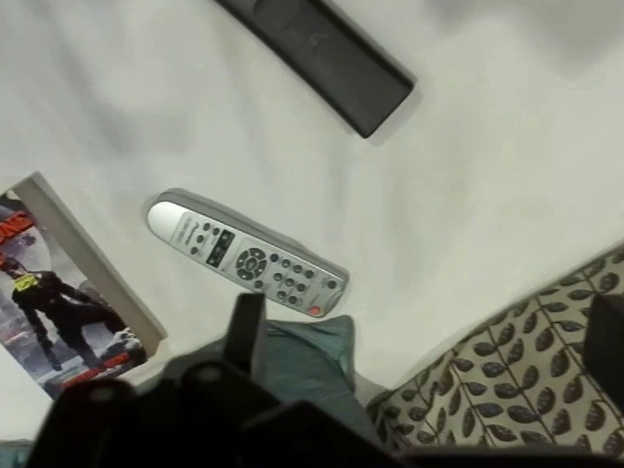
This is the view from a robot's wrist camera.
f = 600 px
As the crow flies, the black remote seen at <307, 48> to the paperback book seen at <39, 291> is 282 mm.
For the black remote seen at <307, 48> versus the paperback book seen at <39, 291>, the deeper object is the paperback book.
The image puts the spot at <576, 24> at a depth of 420 mm.
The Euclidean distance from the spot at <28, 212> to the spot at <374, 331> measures 292 mm.
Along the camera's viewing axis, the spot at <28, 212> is 448 mm out.
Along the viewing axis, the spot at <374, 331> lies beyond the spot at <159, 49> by 84 mm.
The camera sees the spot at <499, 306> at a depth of 499 mm.
